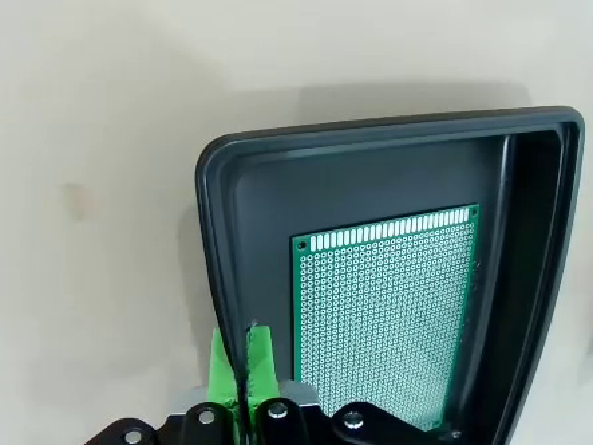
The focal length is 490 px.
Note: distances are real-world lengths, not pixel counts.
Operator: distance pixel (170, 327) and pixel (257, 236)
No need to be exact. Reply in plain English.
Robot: From pixel (170, 327) to pixel (257, 236) it is 2 inches.
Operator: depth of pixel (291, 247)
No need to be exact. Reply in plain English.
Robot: In this image, the depth of pixel (291, 247) is roughly 6 inches.
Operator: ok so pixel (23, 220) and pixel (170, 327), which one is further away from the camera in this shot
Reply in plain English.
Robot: Out of pixel (23, 220) and pixel (170, 327), the one further from the camera is pixel (170, 327).
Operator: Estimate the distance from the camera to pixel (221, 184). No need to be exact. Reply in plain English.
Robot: Looking through the camera, pixel (221, 184) is about 4 inches away.
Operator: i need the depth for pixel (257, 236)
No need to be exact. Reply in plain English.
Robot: Seen from the camera, pixel (257, 236) lies at a depth of 6 inches.
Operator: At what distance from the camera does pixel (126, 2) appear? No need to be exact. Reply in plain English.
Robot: The camera's distance to pixel (126, 2) comes out to 5 inches.
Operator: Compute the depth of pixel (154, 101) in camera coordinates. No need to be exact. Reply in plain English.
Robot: The picture puts pixel (154, 101) at a depth of 5 inches.
